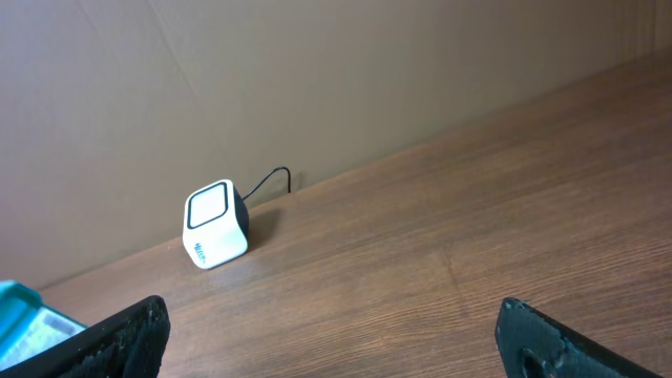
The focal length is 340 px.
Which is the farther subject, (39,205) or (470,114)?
(39,205)

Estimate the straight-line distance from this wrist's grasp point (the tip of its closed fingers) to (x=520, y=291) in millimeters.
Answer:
250

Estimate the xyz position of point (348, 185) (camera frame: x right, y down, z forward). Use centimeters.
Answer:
(2.6, -0.5, 58.6)

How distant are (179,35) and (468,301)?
56.2cm

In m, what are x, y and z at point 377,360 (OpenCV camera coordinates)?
(0.037, 0.143, 0.281)

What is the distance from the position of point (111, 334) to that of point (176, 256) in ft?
1.969

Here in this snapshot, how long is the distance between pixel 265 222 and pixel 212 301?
17.6 cm

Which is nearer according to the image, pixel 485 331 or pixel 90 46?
pixel 485 331

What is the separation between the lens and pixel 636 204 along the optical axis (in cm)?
31.0

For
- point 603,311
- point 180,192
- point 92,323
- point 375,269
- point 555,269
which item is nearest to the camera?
point 603,311

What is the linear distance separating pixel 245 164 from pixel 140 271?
277 millimetres

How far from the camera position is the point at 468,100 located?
596 mm

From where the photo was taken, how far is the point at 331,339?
31.9 centimetres

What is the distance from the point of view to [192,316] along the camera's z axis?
43.7 cm

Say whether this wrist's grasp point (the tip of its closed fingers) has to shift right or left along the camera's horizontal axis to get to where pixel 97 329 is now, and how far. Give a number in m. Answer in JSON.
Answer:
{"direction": "left", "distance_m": 0.049}

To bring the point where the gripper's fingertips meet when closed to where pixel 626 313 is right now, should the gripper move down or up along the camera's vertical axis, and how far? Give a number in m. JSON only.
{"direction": "down", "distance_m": 0.053}

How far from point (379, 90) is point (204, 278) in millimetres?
416

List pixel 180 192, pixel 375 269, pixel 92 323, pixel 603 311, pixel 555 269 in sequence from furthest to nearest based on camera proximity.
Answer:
pixel 180 192 > pixel 92 323 > pixel 375 269 > pixel 555 269 > pixel 603 311

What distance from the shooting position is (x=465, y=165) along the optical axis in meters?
0.487

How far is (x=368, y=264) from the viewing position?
0.390 metres

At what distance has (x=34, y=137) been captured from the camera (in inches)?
24.05

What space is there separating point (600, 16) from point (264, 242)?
2.107 ft

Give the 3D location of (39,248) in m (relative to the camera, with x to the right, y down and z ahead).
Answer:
(-0.619, 0.127, 0.711)

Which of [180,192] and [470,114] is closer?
[470,114]

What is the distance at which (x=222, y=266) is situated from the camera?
0.519 meters

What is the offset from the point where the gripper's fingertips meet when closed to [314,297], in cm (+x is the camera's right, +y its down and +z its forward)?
(-2.0, 8.7, 28.4)

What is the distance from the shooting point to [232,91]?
1.918 ft
